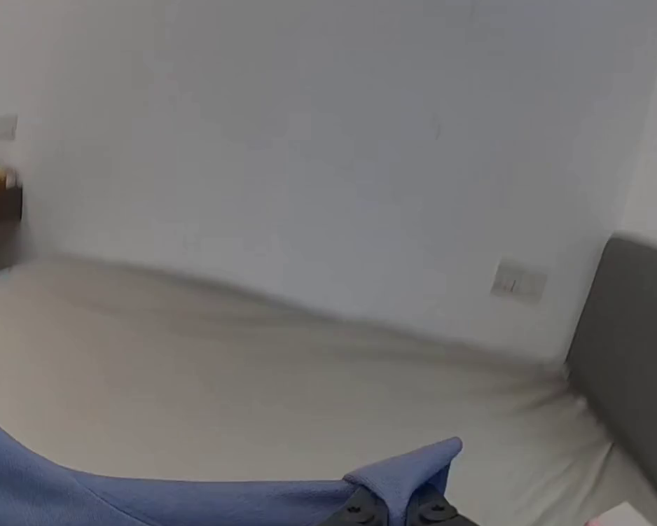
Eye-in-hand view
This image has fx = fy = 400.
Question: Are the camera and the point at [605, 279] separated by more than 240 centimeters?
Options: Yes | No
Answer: No

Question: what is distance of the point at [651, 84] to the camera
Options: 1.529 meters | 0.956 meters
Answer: 0.956 meters

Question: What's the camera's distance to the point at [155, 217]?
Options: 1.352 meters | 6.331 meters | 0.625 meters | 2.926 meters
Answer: 1.352 meters

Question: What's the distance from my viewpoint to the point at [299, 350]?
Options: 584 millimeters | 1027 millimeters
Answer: 1027 millimeters

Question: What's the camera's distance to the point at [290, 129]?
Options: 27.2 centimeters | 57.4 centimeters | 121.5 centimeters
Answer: 121.5 centimeters

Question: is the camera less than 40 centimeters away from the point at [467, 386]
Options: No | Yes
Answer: No

